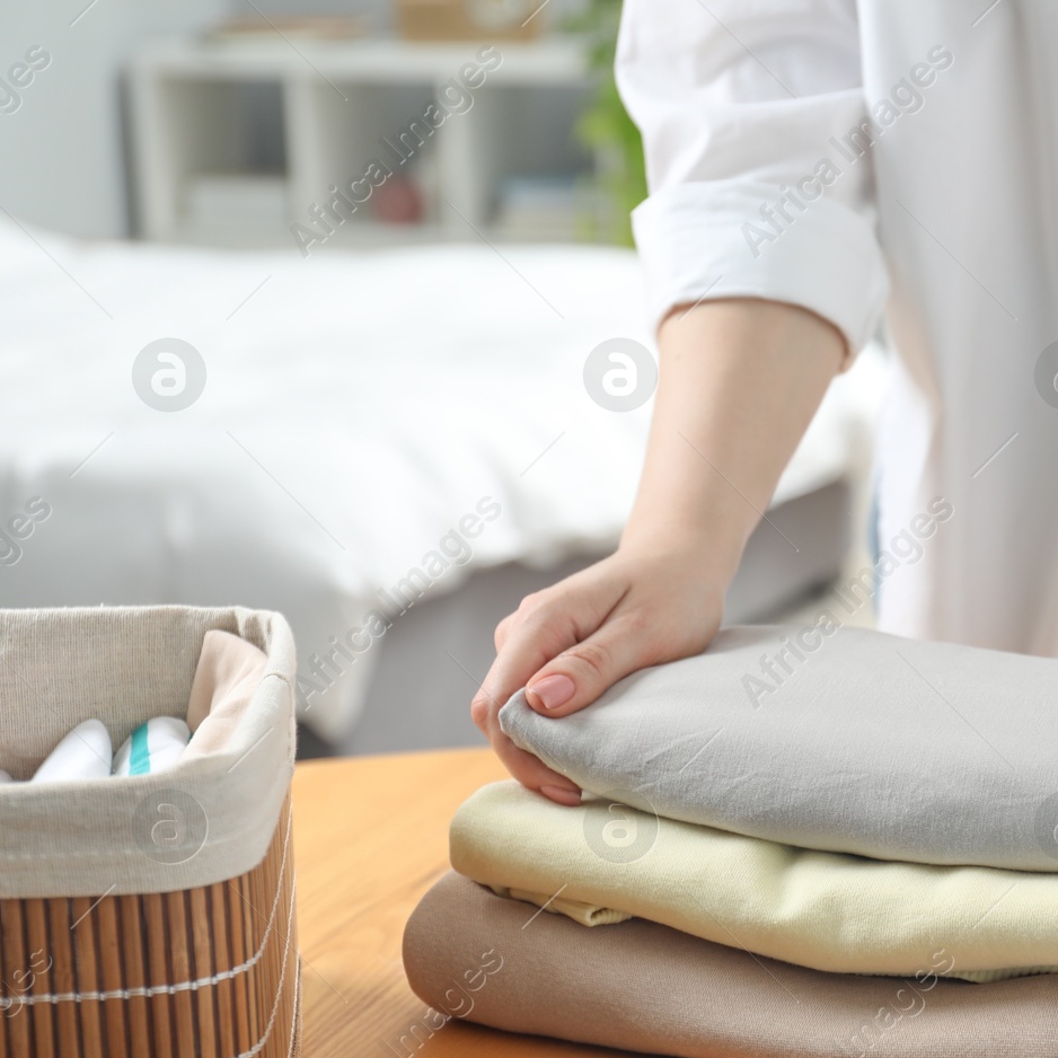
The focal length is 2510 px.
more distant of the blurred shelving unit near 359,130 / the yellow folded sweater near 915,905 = blurred shelving unit
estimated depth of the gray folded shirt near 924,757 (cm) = 91.0
